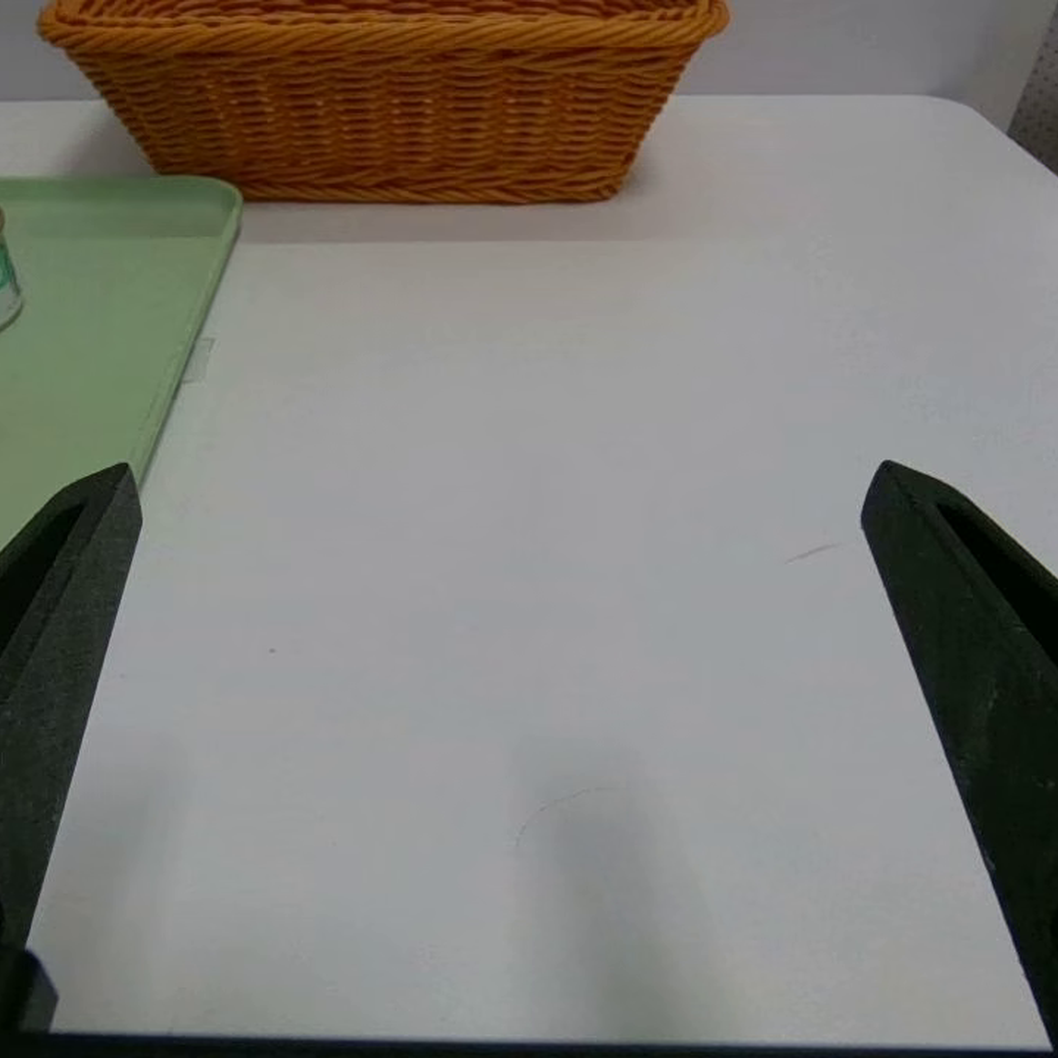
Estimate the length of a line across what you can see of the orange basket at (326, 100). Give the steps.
Real size ≈ 24.4 cm
Edge pixels: (106, 101), (666, 101)
Size in the image = 666 - 106 = 560 px
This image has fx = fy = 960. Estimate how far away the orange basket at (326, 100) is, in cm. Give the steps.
Depth = focal length * real size / size in the image = 960 * 24.4 / 560 = 41.8 cm
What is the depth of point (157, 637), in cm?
25.1
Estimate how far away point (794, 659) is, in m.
0.241
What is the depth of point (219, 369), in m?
0.349
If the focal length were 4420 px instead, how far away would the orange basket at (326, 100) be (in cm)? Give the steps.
Depth = focal length * real size / size in the image = 4420 * 24.4 / 560 = 192.6 cm
